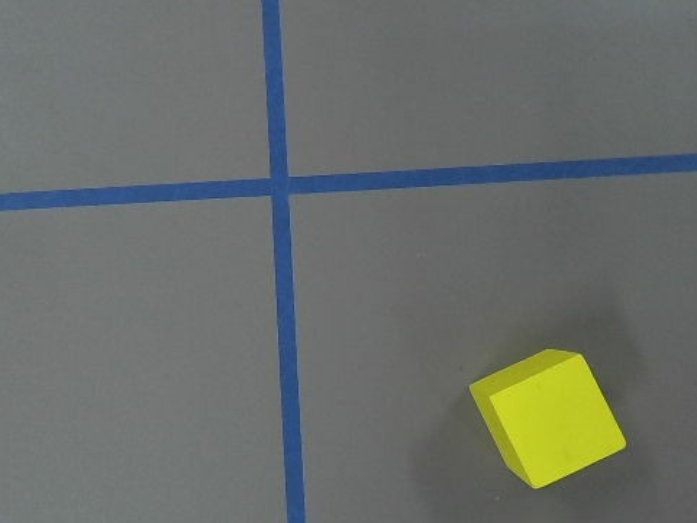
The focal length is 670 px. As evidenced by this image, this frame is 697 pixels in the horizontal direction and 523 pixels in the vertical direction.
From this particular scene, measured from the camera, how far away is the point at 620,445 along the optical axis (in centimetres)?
32.3

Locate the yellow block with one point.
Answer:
(547, 419)

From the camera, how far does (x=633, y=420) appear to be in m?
0.376

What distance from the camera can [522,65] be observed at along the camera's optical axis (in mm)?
388

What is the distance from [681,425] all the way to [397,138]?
22.2cm

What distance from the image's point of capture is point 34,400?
0.367 metres

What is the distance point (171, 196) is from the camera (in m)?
0.377

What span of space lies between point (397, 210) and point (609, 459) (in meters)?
0.179

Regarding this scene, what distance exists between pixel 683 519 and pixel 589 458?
0.320 feet

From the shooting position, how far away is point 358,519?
368 mm

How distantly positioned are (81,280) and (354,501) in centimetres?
19.6

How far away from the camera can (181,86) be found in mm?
382

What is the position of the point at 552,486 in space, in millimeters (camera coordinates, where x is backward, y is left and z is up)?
(-372, -111, -123)

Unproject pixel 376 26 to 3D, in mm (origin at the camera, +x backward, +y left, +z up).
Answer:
(-387, -15, 134)

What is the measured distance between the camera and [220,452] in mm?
368
